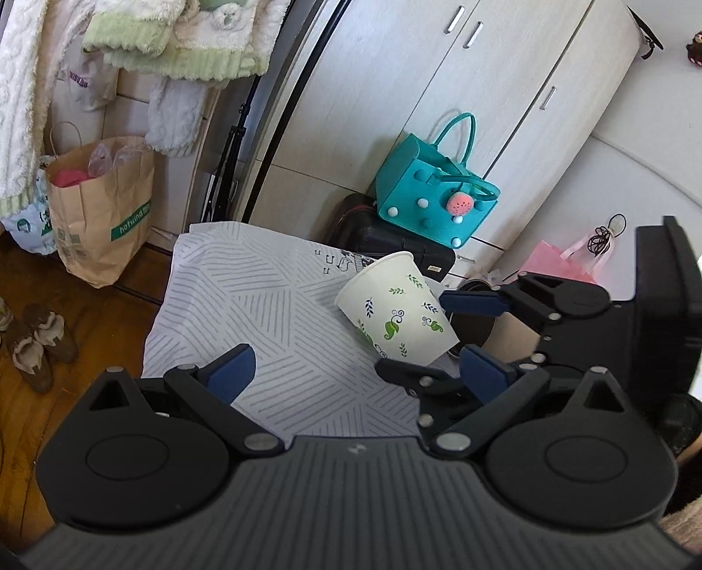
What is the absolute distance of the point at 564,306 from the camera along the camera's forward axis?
178mm

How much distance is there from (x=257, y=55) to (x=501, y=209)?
39.29 inches

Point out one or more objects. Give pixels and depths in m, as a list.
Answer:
- teal handbag (435,193): 0.796 m
- striped cloth (246,307): 0.219 m

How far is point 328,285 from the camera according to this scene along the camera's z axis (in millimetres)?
281

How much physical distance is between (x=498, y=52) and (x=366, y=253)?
0.726 metres

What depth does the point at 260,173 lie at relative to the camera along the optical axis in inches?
25.87

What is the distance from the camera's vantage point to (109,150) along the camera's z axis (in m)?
0.633

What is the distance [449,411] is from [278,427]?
0.093 metres

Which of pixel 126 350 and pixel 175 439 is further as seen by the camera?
pixel 126 350

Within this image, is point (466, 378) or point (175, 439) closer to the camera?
point (175, 439)

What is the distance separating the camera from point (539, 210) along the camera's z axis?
1.213m

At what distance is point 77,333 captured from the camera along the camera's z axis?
65.1 centimetres

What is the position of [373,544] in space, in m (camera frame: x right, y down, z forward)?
(0.003, 0.040, 0.035)

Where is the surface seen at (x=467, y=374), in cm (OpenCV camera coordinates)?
(5.0, 4.5, 13.1)

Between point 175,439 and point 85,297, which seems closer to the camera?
point 175,439

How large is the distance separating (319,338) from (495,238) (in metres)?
1.213

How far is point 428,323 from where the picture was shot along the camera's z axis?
22.0 centimetres

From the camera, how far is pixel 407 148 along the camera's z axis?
2.659 feet
